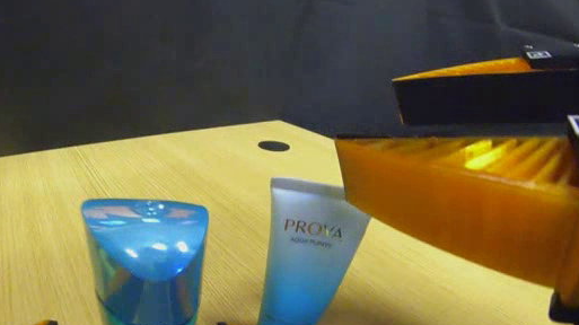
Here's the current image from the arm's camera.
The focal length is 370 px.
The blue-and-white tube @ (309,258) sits 18.0 centimetres from the camera.
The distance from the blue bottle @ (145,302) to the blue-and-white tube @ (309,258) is 10.3 centimetres.
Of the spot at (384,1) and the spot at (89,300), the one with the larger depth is the spot at (384,1).
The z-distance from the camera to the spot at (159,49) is 53.9 centimetres.
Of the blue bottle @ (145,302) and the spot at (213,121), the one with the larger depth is the spot at (213,121).
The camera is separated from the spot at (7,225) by 28.5 centimetres.
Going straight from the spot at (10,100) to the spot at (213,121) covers 37.9 centimetres.
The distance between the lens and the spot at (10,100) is 40.9 centimetres.
